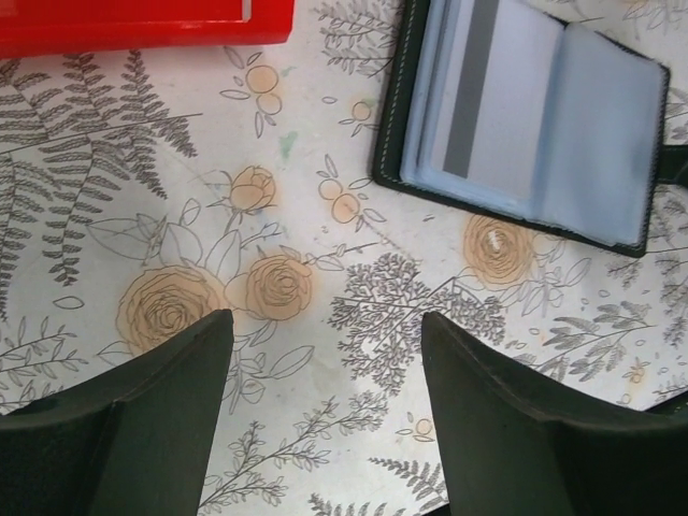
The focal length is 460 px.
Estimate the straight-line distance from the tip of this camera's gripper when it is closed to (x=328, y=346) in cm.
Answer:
4.5

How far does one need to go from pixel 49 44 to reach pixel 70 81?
3.0cm

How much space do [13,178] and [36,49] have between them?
0.046 m

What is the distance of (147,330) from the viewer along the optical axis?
16.8 cm

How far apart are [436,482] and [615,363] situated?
0.116 metres

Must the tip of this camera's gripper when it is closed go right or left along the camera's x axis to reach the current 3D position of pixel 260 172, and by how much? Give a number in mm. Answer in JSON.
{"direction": "left", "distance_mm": 28}

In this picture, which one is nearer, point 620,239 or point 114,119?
point 114,119

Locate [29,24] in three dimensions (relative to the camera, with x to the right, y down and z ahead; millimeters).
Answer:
(-89, -66, 128)

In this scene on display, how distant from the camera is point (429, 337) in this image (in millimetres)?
141

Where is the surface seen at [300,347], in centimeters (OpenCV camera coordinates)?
(-1.8, 3.6, 18.7)

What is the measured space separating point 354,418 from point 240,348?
57mm

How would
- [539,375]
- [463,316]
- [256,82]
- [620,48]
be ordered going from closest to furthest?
1. [539,375]
2. [256,82]
3. [463,316]
4. [620,48]

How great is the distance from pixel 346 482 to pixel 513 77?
192 millimetres

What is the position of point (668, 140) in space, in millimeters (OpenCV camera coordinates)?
(179, -65, 257)

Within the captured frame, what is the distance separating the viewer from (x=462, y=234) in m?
0.213

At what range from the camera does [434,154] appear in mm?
195

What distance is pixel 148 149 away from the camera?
169 mm

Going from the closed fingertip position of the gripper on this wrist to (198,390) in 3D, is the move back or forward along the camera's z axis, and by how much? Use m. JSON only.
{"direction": "back", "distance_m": 0.038}

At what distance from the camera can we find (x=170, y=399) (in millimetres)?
92

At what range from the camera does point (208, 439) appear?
0.398 feet

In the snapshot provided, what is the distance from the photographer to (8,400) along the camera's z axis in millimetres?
153

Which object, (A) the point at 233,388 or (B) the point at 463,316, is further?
(B) the point at 463,316

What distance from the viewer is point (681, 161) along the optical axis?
244 millimetres

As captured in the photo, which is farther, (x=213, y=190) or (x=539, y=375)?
(x=213, y=190)

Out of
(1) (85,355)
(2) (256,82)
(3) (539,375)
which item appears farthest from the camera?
(2) (256,82)

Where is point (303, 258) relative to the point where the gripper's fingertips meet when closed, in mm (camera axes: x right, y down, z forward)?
(-11, -20, 39)

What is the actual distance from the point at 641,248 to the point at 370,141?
0.160 m
